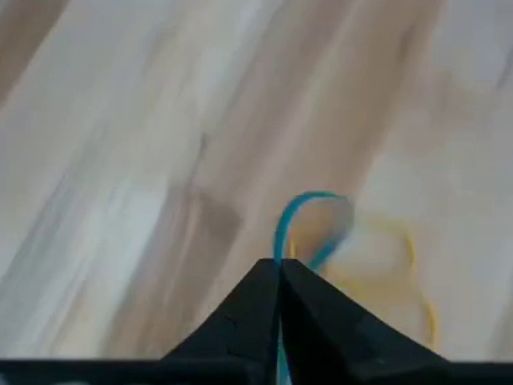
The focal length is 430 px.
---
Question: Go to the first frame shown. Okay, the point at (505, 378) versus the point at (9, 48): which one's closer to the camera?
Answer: The closer one is the point at (505, 378).

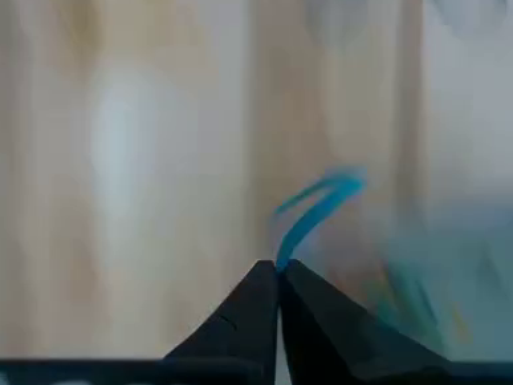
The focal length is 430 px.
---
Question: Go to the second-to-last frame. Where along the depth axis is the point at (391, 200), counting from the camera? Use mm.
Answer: The depth is 214 mm.

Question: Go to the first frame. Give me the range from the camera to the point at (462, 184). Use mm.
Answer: The camera is 219 mm from the point at (462, 184).

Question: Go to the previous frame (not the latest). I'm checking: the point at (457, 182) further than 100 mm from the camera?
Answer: Yes

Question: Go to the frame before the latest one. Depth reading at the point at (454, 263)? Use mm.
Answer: I'd estimate 210 mm.

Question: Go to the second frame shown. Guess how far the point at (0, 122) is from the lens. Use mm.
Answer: Maybe 257 mm.

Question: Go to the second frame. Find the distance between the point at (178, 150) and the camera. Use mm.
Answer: Depth: 262 mm.

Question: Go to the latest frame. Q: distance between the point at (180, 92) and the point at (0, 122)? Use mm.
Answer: 112 mm or so.

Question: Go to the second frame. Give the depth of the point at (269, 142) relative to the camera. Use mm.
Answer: Roughly 265 mm from the viewpoint.

